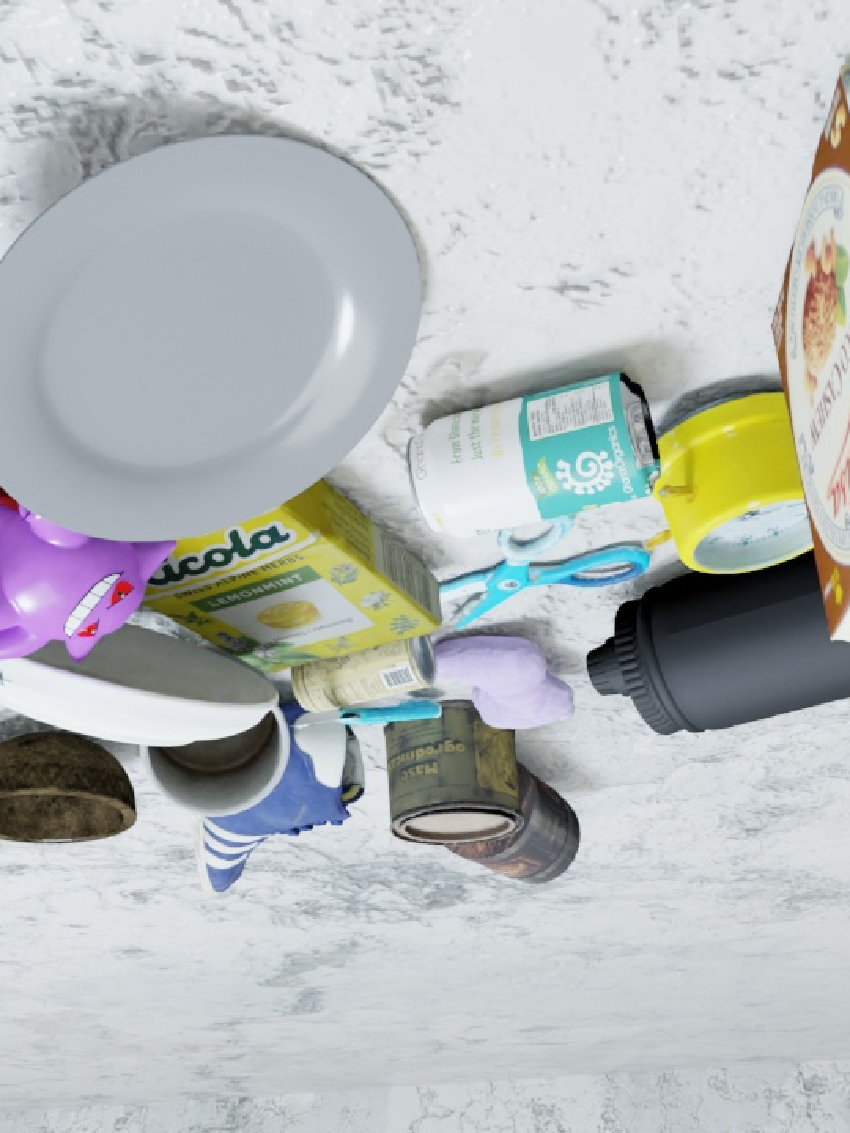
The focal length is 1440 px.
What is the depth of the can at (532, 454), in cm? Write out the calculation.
Opposite edges: (412, 488), (652, 427)
Real span parallel to the image plane ~ 10.8 cm
Span in the image = sqrt((652 - 412)**2 + (488 - 427)**2) = 248 px
Depth = focal length * real span / span in the image = 1440 * 10.8 / 248 = 62.7 cm
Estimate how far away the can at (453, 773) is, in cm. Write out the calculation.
Opposite edges: (453, 702), (453, 844)
Real span parallel to the image plane ~ 9.6 cm
Span in the image = 844 - 702 = 142 px
Depth = focal length * real span / span in the image = 1440 * 9.6 / 142 = 97.4 cm
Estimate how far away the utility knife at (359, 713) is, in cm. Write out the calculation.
Opposite edges: (294, 724), (440, 705)
Real span parallel to the image plane ~ 9.0 cm
Span in the image = sqrt((440 - 294)**2 + (724 - 705)**2) = 147 px
Depth = focal length * real span / span in the image = 1440 * 9.0 / 147 = 88.2 cm
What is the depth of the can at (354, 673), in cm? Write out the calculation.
Opposite edges: (294, 695), (434, 661)
Real span parallel to the image plane ~ 8.5 cm
Span in the image = sqrt((434 - 294)**2 + (695 - 661)**2) = 144 px
Depth = focal length * real span / span in the image = 1440 * 8.5 / 144 = 85.0 cm
